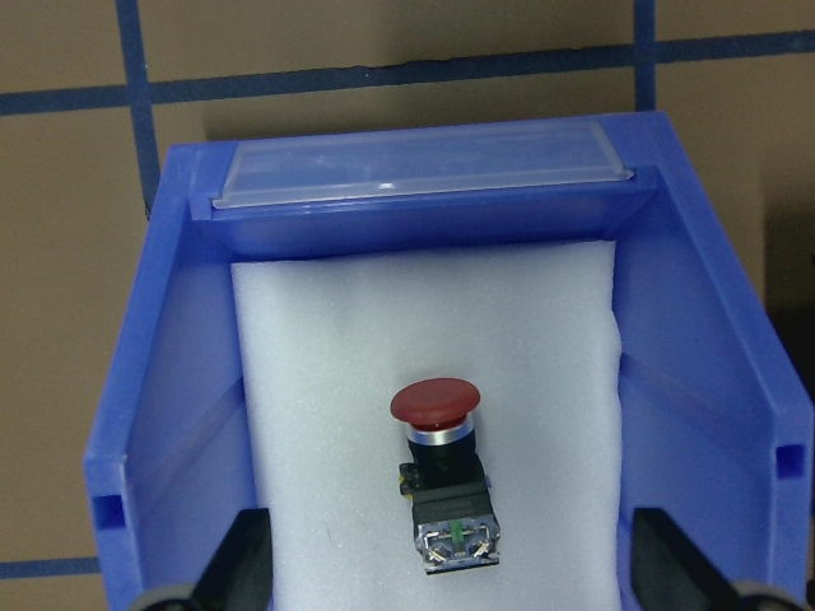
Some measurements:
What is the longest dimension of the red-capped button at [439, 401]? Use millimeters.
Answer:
37
